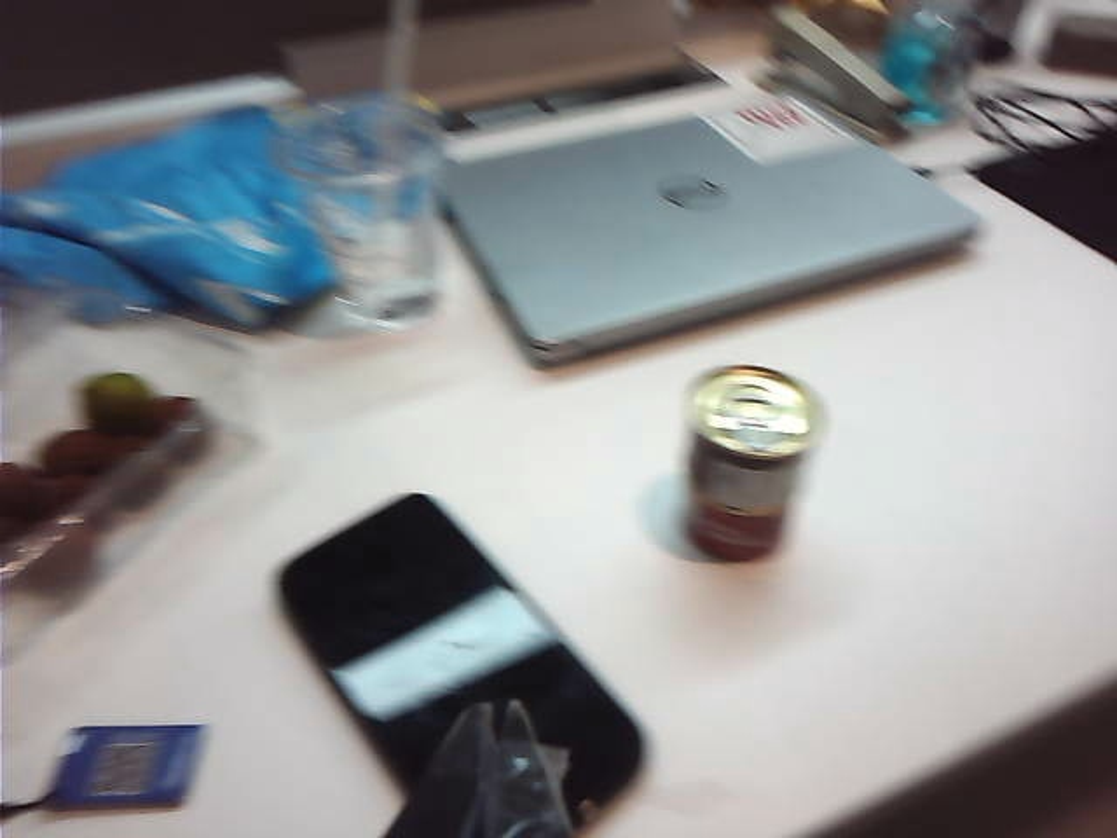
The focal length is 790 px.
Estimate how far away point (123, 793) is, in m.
0.288
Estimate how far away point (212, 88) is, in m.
0.689
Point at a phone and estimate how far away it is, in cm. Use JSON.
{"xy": [416, 629], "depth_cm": 32.7}
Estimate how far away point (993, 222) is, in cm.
56.5
